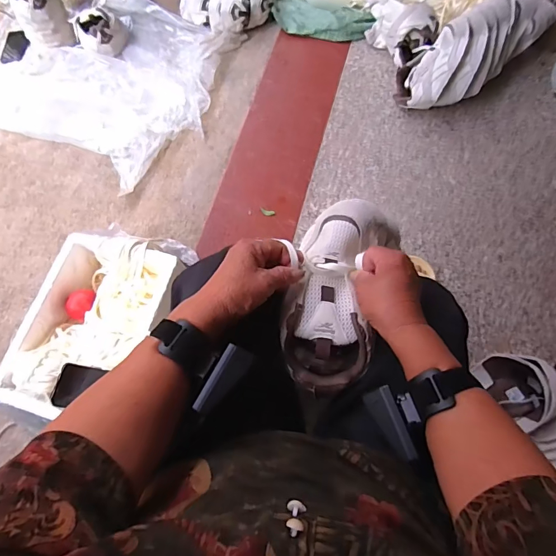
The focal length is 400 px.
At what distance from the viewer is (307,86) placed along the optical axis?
44.10 inches

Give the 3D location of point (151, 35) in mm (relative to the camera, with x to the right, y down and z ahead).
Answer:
(-377, -725, 1202)

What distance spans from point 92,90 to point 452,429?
1.231m

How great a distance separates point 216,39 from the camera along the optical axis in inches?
45.28

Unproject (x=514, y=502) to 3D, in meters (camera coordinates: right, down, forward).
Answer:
(0.161, 0.153, 0.276)

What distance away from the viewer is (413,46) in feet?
3.524

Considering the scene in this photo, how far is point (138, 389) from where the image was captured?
0.332m

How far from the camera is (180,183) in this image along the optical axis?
3.380ft

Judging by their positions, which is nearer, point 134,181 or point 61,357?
point 61,357

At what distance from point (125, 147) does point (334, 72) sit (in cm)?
62.1

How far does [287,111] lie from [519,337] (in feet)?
2.597

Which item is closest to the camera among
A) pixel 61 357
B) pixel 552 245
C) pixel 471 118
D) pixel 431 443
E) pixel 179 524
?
pixel 179 524

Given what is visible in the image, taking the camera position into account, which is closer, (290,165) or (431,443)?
(431,443)

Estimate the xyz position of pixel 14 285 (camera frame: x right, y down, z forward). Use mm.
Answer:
(-640, 18, 975)

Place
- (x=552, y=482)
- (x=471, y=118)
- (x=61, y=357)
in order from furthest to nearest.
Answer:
(x=471, y=118), (x=61, y=357), (x=552, y=482)

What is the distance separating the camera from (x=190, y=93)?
43.26 inches

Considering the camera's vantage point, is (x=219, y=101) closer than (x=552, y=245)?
No

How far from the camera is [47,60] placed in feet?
3.739

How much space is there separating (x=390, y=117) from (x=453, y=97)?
16.2 cm

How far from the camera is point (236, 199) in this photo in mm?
989

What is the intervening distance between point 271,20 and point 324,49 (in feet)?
0.599

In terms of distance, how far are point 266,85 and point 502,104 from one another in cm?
66.1

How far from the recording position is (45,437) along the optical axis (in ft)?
0.990
